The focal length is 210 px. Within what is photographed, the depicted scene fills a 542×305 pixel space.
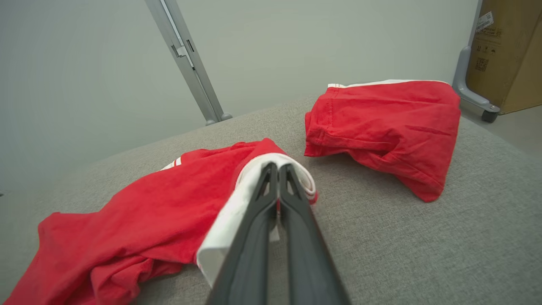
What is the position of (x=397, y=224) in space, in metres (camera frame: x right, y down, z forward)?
(0.109, 0.049, 0.180)

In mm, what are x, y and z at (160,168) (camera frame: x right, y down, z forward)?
(-174, 0, 322)

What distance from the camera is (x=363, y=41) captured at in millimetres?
627

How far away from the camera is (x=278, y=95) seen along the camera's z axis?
69.3 centimetres

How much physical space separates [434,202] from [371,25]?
62.8 centimetres

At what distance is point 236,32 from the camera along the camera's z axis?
571mm

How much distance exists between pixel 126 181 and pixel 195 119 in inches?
16.43

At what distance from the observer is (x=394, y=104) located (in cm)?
21.4

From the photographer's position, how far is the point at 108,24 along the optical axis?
1.660ft

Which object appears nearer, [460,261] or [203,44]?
[460,261]

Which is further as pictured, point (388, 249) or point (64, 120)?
point (64, 120)

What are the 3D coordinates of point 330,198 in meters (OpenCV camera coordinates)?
(0.059, 0.031, 0.211)

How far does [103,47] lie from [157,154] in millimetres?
421

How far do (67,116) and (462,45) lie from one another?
131.0cm

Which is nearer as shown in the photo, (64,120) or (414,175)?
(414,175)

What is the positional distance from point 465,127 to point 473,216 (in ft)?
0.479

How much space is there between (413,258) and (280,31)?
2.063ft

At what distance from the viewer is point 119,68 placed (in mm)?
569

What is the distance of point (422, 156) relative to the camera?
0.172 meters

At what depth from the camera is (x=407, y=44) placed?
65.3 centimetres

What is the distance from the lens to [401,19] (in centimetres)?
60.2
